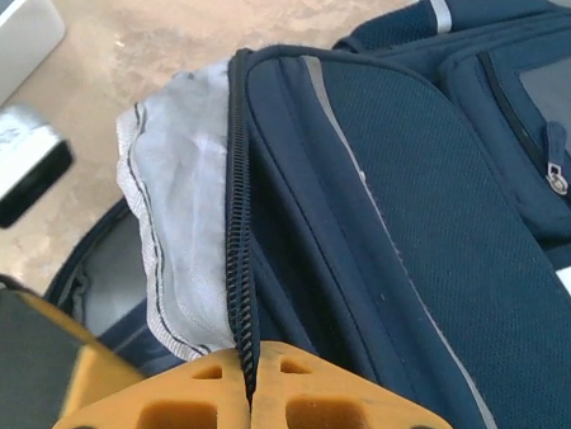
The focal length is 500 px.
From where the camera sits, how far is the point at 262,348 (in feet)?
0.290

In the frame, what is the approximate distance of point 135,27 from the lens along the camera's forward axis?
414 millimetres

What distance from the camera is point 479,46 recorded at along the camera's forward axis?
13.58 inches

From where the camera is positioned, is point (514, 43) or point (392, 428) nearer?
point (392, 428)

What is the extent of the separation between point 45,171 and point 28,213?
19.7cm

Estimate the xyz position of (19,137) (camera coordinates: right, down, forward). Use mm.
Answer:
(-101, -29, 183)

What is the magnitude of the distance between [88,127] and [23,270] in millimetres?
120

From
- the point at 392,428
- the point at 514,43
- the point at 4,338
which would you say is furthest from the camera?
the point at 514,43

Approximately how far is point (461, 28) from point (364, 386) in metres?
0.345

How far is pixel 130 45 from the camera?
1.341 feet

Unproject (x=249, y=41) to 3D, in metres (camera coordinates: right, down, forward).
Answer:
(-0.030, -0.145, 0.410)

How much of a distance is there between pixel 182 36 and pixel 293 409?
0.393m

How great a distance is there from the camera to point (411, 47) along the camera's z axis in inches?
13.25

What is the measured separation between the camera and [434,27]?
35.3 centimetres

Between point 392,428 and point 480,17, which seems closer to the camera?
point 392,428

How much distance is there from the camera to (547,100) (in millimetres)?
343

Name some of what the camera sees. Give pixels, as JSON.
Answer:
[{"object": "bag", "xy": [395, 204]}]

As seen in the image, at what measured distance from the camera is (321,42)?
410 millimetres
